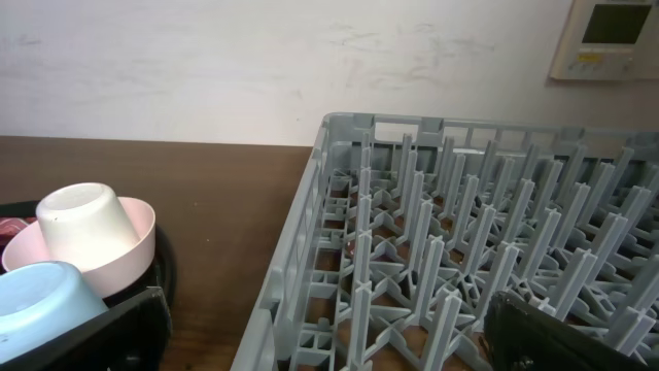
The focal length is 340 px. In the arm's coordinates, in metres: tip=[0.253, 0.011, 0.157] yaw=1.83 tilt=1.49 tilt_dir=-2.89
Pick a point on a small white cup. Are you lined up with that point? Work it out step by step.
Small white cup: at (90, 235)
Where the gripper would land if lowered straight down: below the image
Gap right in the image ≈ -0.211 m
Gap up in the image ≈ 0.170 m
Image right, in the arm's axes = (cos(yaw), sin(yaw)) = (cos(1.83), sin(1.83)) = (-0.256, 0.967)
Image up, in the arm's axes = (-sin(yaw), cos(yaw)) = (-0.967, -0.256)
Move = gap right × image right + gap up × image up = -0.211 × (-0.256, 0.967) + 0.170 × (-0.967, -0.256) = (-0.110, -0.248) m
Goal = tip + move = (0.253, 0.011) + (-0.110, -0.248) = (0.143, -0.237) m
Length of the move = √((-0.110)² + (-0.248)²) = 0.271 m
Lined up (within 0.02 m)? 0.271 ≥ 0.02, so no
